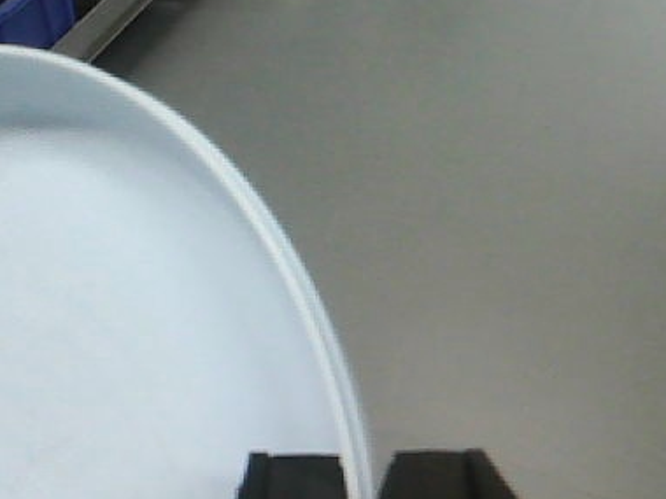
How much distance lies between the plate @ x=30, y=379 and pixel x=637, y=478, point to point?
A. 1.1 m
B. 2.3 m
A
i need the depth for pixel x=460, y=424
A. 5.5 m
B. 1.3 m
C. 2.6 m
B
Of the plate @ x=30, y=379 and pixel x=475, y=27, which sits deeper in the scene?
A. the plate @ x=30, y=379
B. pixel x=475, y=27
B
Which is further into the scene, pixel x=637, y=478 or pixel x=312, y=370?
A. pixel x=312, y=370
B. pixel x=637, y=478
B
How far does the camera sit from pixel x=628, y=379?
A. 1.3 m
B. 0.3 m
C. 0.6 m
A
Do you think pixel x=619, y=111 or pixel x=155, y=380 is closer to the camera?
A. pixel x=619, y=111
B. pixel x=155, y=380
B
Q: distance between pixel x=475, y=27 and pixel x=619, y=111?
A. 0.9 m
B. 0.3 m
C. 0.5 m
C
